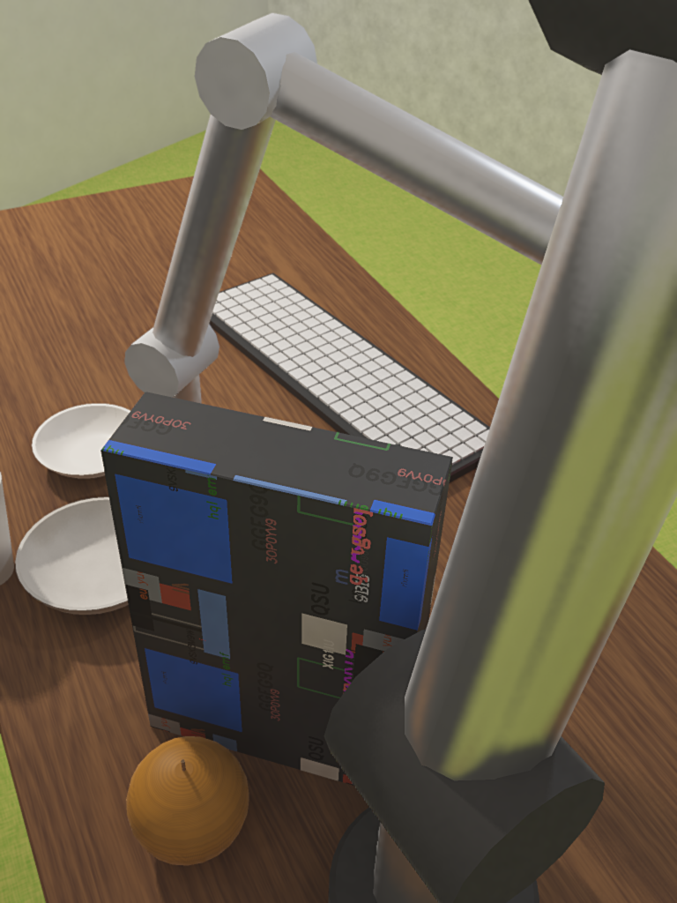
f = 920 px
Input: Estimate, in the real 3D scene, the distance from the box at (266, 568) to the keyboard at (344, 373).
Options: 40.5 in | 10.5 in | 20.6 in
Output: 20.6 in
Input: Estimate, in the real 3D scene, the distance from the point at (60, 442) to the point at (322, 734).
Options: 18.2 in | 27.6 in | 63.2 in | 41.7 in
Output: 18.2 in
Input: Estimate, in the real 3D scene, the distance from the point at (511, 18) to the bowl at (74, 560).
Options: 197.6 in | 114.6 in
Output: 114.6 in
Input: Estimate, in the real 3D scene, the distance from the point at (535, 884) to the point at (89, 630).
Options: 30.0 in | 16.1 in
Output: 16.1 in
Input: Estimate, in the real 3D scene, the distance from the point at (400, 242) to the point at (601, 480).
Options: 33.4 in | 18.3 in | 60.9 in | 111.0 in
Output: 111.0 in
Input: How do the point at (601, 480) and the box at (266, 568) compare, which is closer to the camera?
Options: the point at (601, 480) | the box at (266, 568)
Output: the point at (601, 480)
Input: In this picture, how far from the camera is the point at (60, 442)?
Options: 6.1 in | 11.1 in | 20.5 in | 37.7 in
Output: 37.7 in
